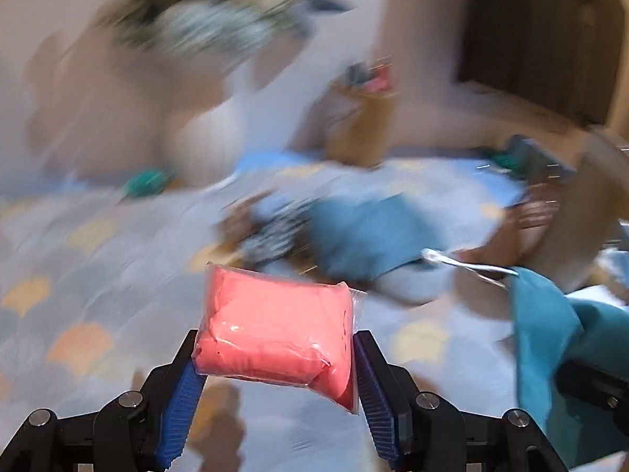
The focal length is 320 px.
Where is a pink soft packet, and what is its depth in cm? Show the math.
Position in the image: (273, 330)
Edges: (202, 323), (352, 348)
Size in pixels = √((352 - 202)² + (348 - 323)²) = 152 px
True size ≈ 4.7 cm
Distance from the camera = focal length × true size / size in pixels = 320 × 4.7 / 152 = 9.9 cm
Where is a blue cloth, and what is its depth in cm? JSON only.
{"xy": [358, 240], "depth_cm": 24.4}
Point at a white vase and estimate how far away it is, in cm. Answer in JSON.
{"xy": [203, 140], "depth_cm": 32.6}
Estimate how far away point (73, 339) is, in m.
0.210
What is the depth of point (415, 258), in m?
0.258
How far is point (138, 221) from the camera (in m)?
0.317
